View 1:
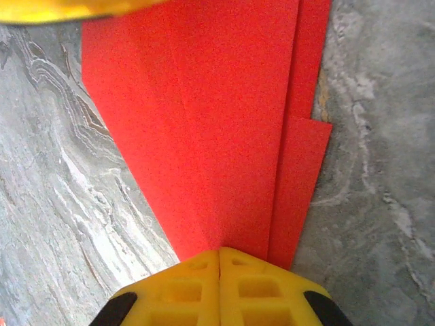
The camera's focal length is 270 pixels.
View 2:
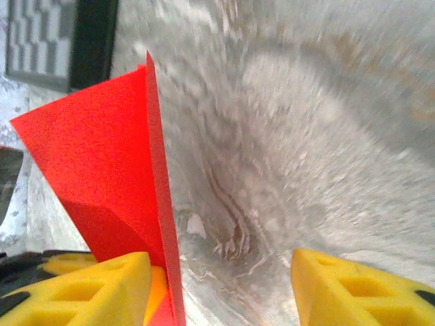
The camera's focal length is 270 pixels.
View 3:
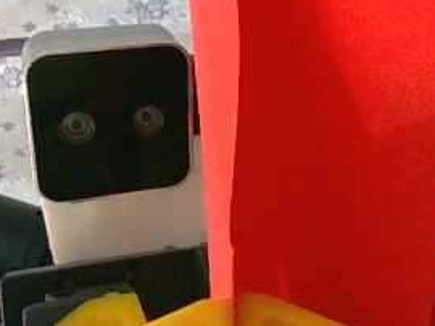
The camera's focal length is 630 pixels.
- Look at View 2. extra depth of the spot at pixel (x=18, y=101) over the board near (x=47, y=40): 24.1 cm
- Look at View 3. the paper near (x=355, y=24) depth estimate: 8.4 cm
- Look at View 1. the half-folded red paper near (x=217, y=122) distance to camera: 8.3 cm
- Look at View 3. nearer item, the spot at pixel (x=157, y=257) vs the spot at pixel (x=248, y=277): The spot at pixel (x=248, y=277)
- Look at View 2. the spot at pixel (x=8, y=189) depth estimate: 14.4 cm
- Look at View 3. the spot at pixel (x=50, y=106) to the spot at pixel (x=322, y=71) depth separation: 7.3 cm
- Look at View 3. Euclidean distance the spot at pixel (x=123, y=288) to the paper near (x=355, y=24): 10.0 cm
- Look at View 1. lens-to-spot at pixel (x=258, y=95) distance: 7.6 cm
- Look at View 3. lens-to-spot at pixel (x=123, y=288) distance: 16.1 cm
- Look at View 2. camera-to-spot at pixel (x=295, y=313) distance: 15.2 cm
